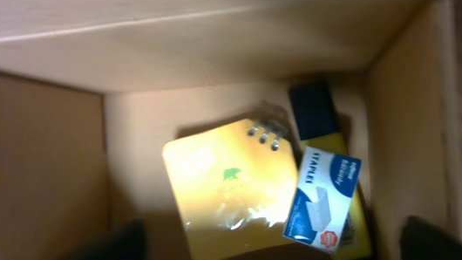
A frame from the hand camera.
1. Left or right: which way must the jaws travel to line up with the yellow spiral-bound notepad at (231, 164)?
Left.
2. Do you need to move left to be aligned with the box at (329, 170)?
No.
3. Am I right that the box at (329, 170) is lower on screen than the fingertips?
No.
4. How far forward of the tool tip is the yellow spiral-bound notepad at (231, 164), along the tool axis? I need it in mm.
~81 mm.
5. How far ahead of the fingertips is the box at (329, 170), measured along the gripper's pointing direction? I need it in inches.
~2.2 in.
